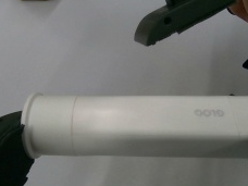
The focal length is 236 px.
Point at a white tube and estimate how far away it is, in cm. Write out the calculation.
Pixel: (146, 125)
Edge pixels: (146, 96), (146, 156)
Size in the image = 156 - 96 = 60 px
True size ≈ 2.0 cm
Distance from the camera = focal length × true size / size in the image = 236 × 2.0 / 60 = 7.9 cm
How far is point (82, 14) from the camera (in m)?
0.325
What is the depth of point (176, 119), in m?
0.077
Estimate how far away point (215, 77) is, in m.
0.273
